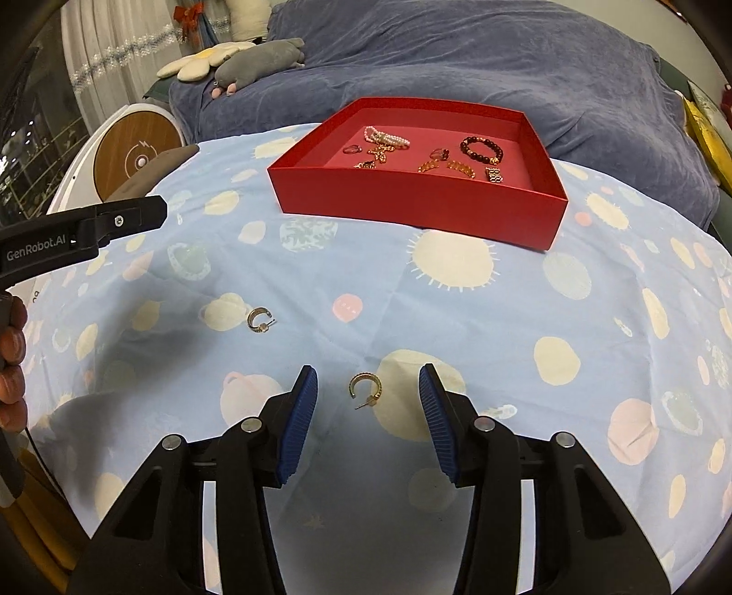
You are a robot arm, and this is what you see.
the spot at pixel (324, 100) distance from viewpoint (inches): 28.3
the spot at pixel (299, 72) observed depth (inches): 32.8
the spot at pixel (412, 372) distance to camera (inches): 5.9
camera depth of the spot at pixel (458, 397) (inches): 3.7
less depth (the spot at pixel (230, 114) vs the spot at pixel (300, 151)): spot at pixel (300, 151)
